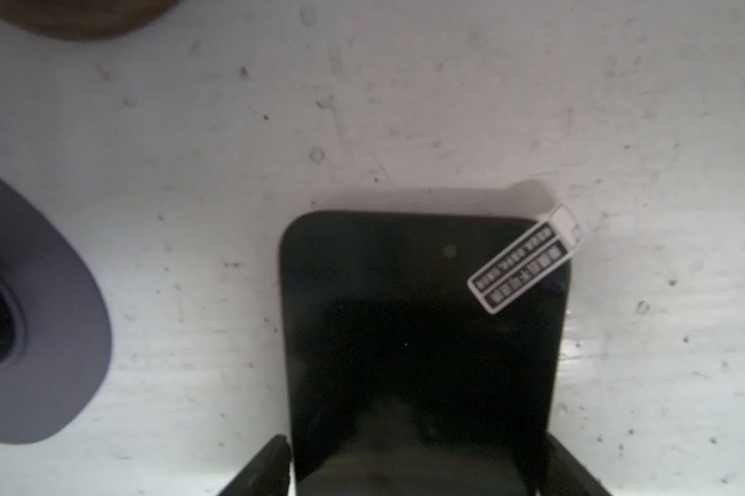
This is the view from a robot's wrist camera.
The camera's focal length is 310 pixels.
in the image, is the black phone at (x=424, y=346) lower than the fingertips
no
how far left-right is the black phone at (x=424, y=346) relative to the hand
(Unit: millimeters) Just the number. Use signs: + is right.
5
